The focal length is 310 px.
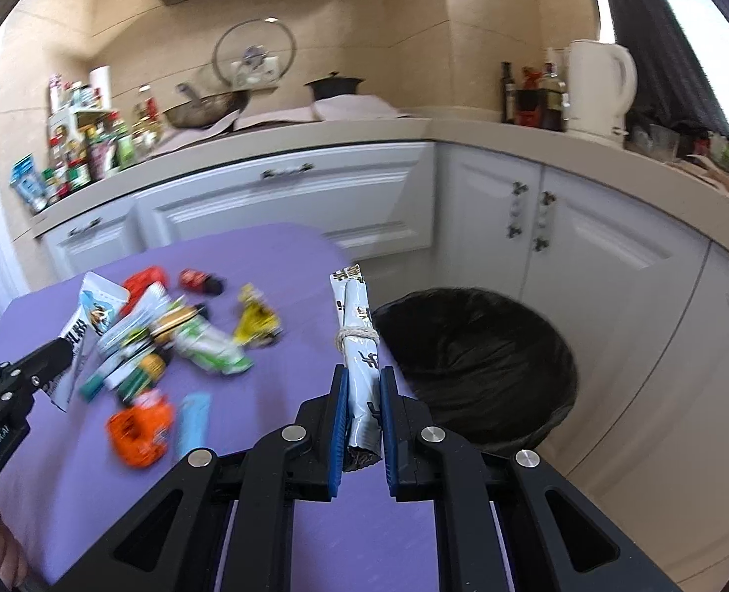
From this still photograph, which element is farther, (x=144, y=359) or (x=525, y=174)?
(x=525, y=174)

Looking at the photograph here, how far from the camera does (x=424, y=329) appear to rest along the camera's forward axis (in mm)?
464

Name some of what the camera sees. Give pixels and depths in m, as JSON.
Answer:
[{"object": "bin", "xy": [478, 362], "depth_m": 0.442}, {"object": "tied rolled wrapper", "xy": [357, 328], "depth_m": 0.141}, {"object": "purple cloth", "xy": [275, 258], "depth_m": 0.401}]

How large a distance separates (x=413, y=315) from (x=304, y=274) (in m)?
0.181

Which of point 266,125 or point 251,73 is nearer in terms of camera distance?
point 266,125

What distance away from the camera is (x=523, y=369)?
37.5 centimetres

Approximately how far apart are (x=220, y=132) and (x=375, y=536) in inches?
32.92

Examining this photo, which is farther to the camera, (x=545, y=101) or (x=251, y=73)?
(x=251, y=73)

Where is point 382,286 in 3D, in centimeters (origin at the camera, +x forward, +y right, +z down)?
(98.2, 5.7, -3.2)

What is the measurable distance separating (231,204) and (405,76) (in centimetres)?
88.3

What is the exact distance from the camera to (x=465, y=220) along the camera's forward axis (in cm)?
74.6

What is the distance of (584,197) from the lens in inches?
15.41

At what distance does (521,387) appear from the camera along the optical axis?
1.190 feet

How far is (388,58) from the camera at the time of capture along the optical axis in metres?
1.049

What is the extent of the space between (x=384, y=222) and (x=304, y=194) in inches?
9.26

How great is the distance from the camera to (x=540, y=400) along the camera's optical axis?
0.316 m

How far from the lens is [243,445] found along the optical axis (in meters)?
0.169

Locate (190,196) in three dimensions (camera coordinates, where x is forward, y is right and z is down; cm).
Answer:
(60.7, -40.7, -23.5)
